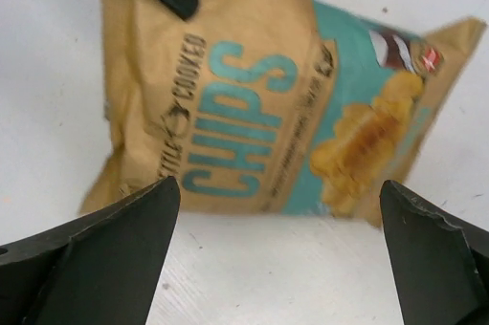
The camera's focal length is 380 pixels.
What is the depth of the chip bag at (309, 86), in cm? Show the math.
Real span ≈ 22.5 cm
Opposite edges: (106, 70), (444, 98)
Span in pixels = √((444 - 106)² + (98 - 70)²) = 339 px
Distance = focal length · real span / span in pixels = 380 · 22.5 / 339 = 25.2 cm
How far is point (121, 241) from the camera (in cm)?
10.1
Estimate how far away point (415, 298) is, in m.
0.109
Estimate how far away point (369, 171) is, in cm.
28.8
